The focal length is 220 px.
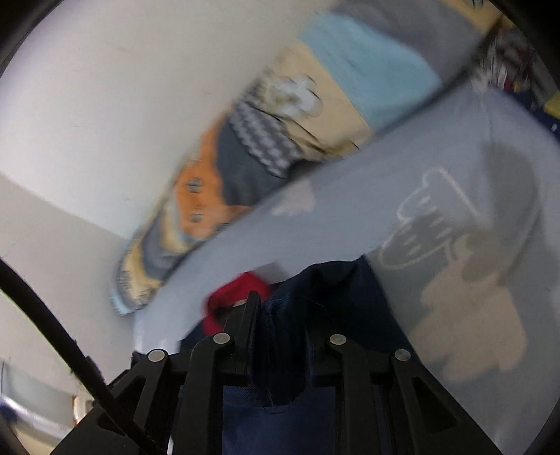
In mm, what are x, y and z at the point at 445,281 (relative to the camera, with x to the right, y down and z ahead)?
(152, 37, 147)

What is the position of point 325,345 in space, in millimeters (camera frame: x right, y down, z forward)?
(18, 39, 72)

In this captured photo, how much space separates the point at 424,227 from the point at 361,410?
0.195 metres

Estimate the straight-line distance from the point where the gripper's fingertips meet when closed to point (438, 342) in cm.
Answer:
14.8

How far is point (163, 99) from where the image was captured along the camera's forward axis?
0.625 meters

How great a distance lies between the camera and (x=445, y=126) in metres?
0.178

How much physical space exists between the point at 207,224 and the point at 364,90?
381 mm

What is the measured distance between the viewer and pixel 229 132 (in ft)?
0.984

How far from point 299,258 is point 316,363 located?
22.5cm

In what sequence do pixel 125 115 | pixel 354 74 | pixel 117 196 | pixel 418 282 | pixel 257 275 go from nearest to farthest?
pixel 418 282 → pixel 354 74 → pixel 257 275 → pixel 125 115 → pixel 117 196

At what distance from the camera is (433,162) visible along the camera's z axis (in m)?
0.185

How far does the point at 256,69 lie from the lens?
2.007 feet

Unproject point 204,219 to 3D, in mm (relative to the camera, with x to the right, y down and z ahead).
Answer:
(-150, -44, 427)

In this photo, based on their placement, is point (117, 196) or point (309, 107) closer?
point (309, 107)

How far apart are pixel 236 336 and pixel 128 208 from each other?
126.5 cm

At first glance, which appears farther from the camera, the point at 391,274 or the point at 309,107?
the point at 309,107

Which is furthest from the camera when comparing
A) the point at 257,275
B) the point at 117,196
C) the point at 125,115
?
the point at 117,196

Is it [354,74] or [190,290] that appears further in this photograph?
[190,290]

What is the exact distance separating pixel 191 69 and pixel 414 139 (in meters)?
0.789

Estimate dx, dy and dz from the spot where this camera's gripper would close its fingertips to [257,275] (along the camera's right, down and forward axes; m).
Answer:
(-0.033, 0.018, 0.210)

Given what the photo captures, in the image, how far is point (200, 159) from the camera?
1.387 feet

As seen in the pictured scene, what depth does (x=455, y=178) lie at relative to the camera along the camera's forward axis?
161 millimetres

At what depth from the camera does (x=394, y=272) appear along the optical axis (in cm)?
18.9

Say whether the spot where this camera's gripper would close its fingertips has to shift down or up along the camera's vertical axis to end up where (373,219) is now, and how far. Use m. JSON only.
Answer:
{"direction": "up", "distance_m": 0.061}

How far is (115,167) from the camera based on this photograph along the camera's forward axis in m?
0.795

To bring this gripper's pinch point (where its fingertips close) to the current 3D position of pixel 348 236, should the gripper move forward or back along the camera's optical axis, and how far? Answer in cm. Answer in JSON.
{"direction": "forward", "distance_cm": 11.7}

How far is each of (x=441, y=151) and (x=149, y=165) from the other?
42.03 inches
